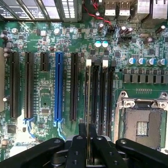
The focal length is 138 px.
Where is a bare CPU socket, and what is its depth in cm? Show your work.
Pixel: (142, 122)
Edge pixels: (124, 124), (160, 129)
Apparent span = √((160 - 124)² + (129 - 124)²) = 36 px
Physical span ≈ 5.0 cm
Depth = focal length · physical span / apparent span = 138 · 5.0 / 36 = 19.2 cm
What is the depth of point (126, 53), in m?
0.187
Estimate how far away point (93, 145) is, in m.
0.105
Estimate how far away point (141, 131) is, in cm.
18.9
